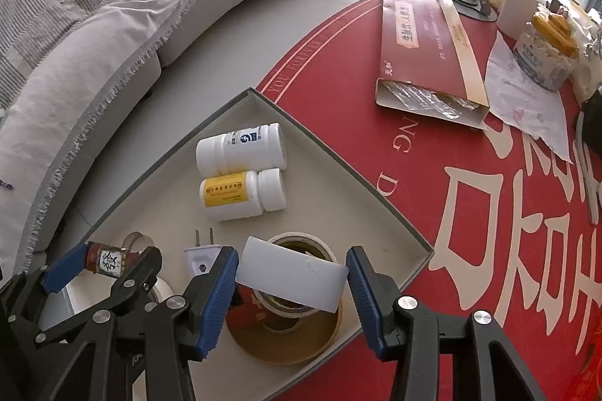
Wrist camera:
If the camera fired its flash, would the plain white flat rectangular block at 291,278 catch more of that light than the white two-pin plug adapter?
yes
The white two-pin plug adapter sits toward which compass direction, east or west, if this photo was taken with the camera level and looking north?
west
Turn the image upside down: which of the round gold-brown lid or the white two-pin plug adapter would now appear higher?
the round gold-brown lid
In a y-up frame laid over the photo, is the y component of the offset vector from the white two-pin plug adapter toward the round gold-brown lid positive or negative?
negative
